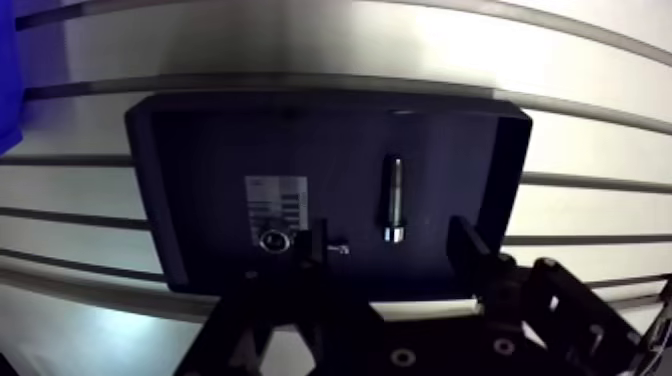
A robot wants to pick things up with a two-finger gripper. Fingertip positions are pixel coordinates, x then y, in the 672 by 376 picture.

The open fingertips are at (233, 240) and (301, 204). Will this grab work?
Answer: No

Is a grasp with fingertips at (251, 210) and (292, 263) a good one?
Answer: Yes

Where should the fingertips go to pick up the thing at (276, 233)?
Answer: [[242, 228], [305, 242]]

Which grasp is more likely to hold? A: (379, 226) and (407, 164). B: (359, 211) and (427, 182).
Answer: B

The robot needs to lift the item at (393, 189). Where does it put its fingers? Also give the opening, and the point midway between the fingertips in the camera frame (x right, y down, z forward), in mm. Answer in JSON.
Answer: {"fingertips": [[366, 195], [419, 196]], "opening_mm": 32, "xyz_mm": [41, 2, 219]}

